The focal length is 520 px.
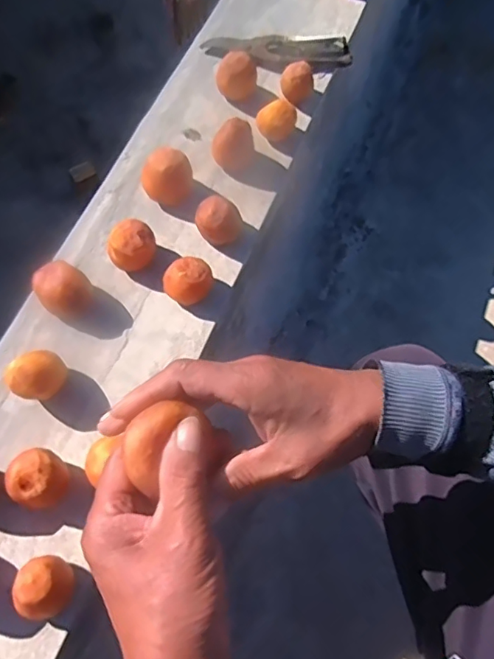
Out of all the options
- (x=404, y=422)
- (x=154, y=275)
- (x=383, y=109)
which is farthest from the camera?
(x=383, y=109)

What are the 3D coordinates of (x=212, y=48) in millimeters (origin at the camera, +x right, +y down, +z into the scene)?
(-45, -369, 688)

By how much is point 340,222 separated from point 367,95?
28.8 cm

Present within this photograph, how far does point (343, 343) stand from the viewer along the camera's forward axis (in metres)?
0.88

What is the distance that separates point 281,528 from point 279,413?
52.8 cm

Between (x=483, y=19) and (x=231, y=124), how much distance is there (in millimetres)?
938

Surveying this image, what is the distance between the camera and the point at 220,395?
319mm

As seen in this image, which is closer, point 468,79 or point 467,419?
point 467,419

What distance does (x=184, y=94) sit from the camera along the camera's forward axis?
662 mm

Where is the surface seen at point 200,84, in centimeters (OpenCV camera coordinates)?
(-6.0, -31.2, 66.8)

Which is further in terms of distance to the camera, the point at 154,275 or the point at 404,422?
the point at 154,275

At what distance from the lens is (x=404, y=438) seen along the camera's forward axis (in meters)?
0.33

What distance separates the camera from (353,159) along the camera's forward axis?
3.356ft

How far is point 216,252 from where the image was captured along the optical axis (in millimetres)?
590

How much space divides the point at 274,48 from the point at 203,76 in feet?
0.35

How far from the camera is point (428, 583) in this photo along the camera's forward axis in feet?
1.53

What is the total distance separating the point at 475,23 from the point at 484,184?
1.375 ft

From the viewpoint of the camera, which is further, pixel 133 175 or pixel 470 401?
pixel 133 175

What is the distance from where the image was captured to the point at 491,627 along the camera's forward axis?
42.7 centimetres

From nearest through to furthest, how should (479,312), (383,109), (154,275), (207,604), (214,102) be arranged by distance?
(207,604), (154,275), (214,102), (479,312), (383,109)

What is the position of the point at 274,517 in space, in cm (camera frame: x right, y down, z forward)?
(4.1, 28.1, 78.4)

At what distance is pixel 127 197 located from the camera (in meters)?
0.62

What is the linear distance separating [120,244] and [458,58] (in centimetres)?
98.9
